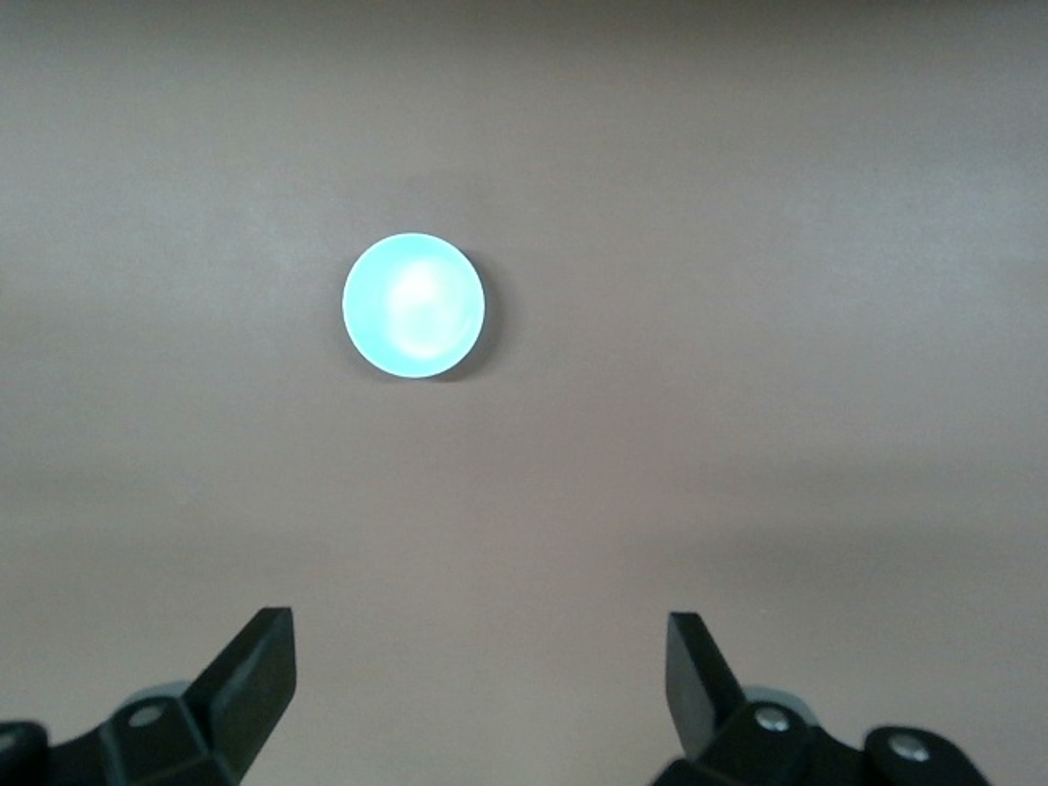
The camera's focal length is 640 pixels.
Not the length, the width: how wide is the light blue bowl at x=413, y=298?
My estimate is 12.1 cm.
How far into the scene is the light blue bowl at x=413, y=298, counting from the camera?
It's 56.2 cm away.
